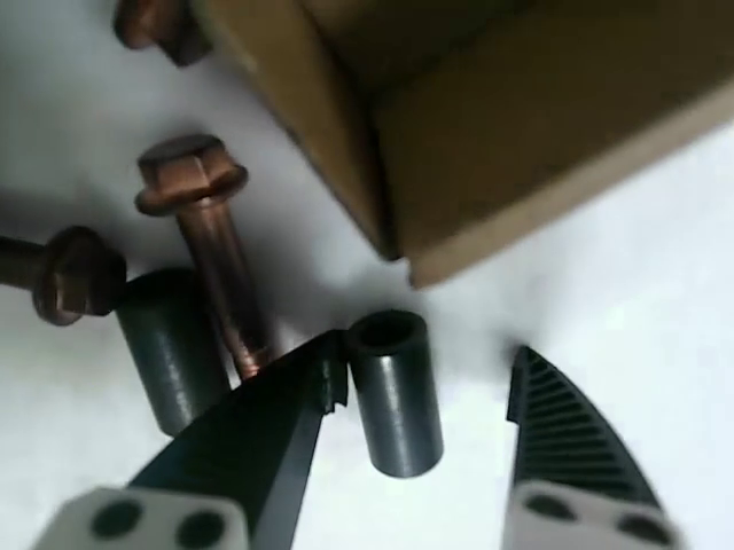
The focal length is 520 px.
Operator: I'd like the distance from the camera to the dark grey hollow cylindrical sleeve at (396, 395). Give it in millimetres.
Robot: 124 millimetres
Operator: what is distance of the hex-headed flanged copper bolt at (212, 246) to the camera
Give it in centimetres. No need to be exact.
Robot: 11 centimetres
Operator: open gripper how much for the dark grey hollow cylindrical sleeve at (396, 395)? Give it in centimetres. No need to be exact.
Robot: 2 centimetres
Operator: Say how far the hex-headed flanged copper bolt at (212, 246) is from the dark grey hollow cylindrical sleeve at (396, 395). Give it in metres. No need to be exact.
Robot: 0.05 metres
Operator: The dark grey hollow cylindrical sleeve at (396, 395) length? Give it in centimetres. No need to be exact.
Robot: 4 centimetres
